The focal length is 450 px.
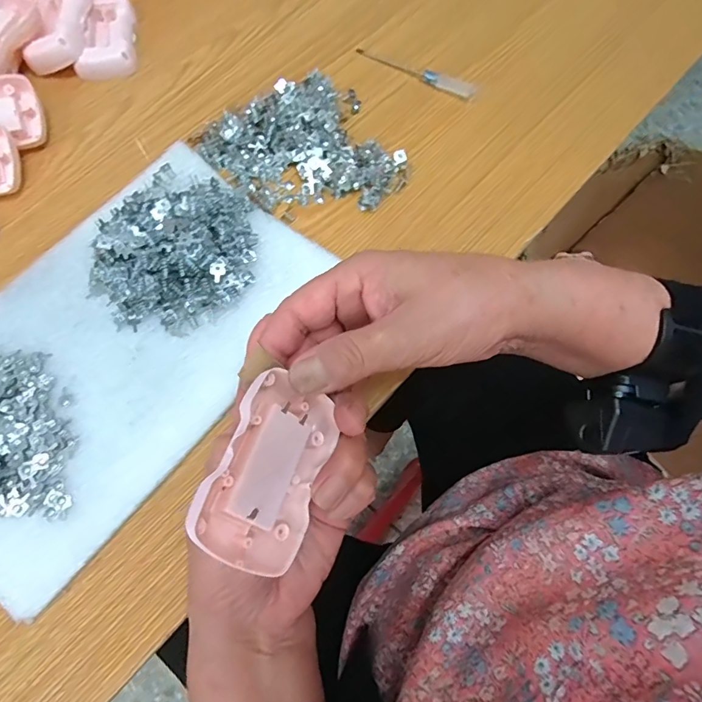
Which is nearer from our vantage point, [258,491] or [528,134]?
[258,491]

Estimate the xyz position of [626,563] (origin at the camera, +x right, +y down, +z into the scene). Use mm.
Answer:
(143, 110, 231)

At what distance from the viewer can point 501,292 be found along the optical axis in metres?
0.208

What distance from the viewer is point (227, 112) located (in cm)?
38.9

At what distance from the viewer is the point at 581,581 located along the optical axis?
24.1 cm

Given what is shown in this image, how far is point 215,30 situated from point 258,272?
0.273 metres

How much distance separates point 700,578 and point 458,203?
11.48 inches

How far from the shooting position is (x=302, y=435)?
0.220 metres

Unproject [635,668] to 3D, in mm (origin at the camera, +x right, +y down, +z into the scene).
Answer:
(124, 138, 195)

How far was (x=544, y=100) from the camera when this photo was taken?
395 millimetres

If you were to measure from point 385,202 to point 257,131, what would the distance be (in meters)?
0.125

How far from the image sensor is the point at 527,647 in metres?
0.229

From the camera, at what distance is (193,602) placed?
0.743ft

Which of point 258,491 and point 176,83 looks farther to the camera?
point 176,83

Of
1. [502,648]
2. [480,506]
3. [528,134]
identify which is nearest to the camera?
[502,648]

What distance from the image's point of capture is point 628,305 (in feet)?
0.751

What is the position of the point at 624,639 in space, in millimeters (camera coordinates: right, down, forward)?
(123, 130, 201)

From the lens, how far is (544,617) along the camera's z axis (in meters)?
0.233

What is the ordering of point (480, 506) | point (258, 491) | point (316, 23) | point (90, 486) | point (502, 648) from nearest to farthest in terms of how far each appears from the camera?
point (258, 491) < point (502, 648) < point (90, 486) < point (480, 506) < point (316, 23)

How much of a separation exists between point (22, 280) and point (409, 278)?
0.979 feet

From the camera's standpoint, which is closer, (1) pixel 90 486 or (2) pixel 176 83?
(1) pixel 90 486

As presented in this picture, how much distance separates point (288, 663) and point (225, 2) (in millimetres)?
560

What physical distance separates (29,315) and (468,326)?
31.3cm
